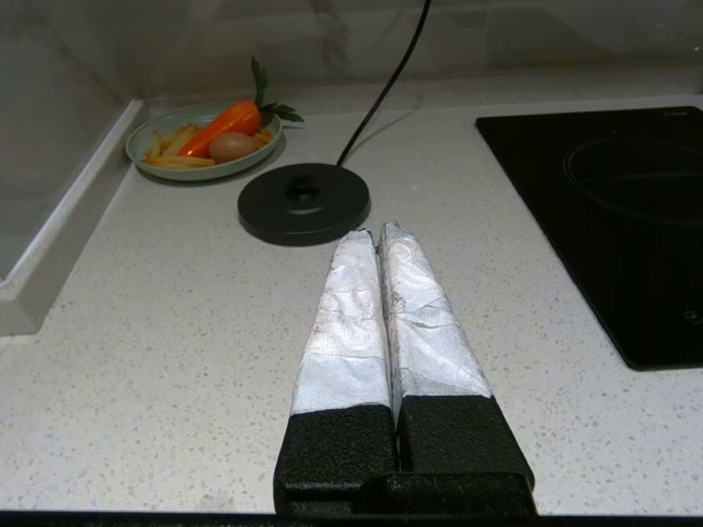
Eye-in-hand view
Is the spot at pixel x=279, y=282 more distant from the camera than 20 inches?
No.
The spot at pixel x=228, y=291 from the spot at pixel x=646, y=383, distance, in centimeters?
32.0 centimeters.
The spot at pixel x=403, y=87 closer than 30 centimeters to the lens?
No.
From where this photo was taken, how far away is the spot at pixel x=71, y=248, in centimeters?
42.5 centimeters.
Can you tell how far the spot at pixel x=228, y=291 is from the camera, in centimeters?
40.1 centimeters.
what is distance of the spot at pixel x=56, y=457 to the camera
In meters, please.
0.288 meters.
